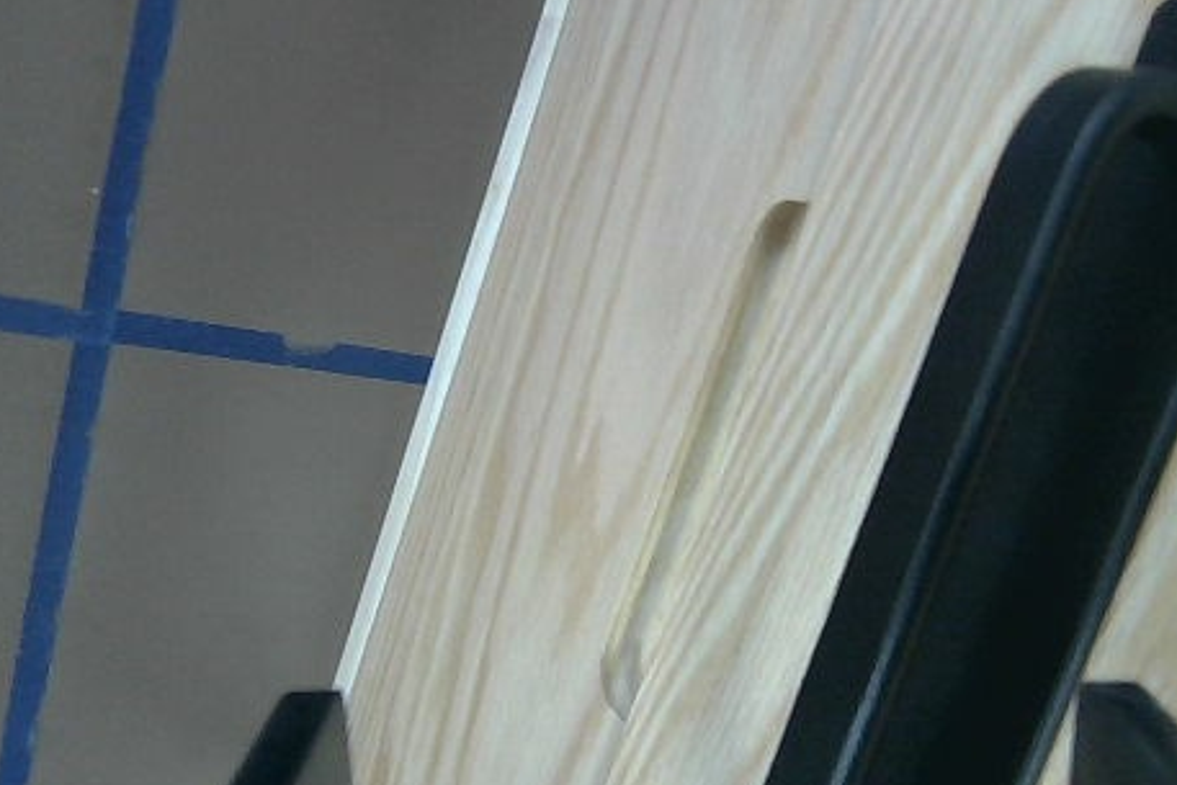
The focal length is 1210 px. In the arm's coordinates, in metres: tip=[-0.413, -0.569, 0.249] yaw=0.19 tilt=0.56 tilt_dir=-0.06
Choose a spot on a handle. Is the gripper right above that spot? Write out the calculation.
Handle: at (1134, 176)
Going straight down, the gripper lands at: (247, 329)
Offset right in the picture ≈ 0.072 m
Offset up in the picture ≈ 0.064 m
Picture right, in the arm's axes = (cos(yaw), sin(yaw)) = (cos(0.19), sin(0.19)) = (0.982, 0.189)
Picture up, in the arm's axes = (-sin(yaw), cos(yaw)) = (-0.189, 0.982)
Move = offset right · picture right + offset up · picture up = 0.072 · (0.982, 0.189) + 0.064 · (-0.189, 0.982) = (0.059, 0.076) m
Goal = tip + move = (-0.413, -0.569) + (0.059, 0.076) = (-0.354, -0.493) m
Distance to move = √(0.059² + 0.076²) = 0.096 m
Lined up (within 0.02 m)? 0.096 ≥ 0.02, so no
